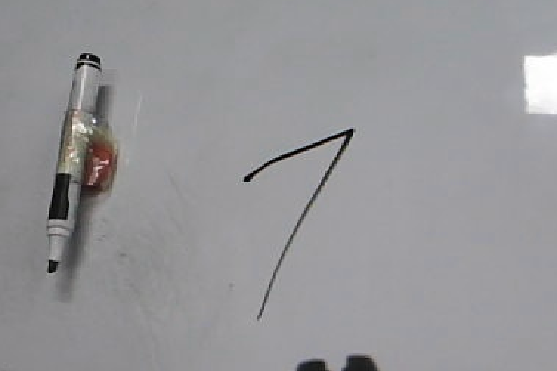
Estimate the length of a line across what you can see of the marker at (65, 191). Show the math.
Real span ≈ 13.7 cm
Endpoints: (50, 273), (91, 53)
Span in pixels = √((91 - 50)² + (273 - 53)²) = 224 px
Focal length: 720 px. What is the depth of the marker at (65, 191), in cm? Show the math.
Distance from the camera = focal length · real span / span in pixels = 720 · 13.7 / 224 = 44.0 cm
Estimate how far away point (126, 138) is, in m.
0.446
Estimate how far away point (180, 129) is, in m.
0.431
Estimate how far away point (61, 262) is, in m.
0.434
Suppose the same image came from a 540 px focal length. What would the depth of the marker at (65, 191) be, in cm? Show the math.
Distance from the camera = focal length · real span / span in pixels = 540 · 13.7 / 224 = 33.0 cm
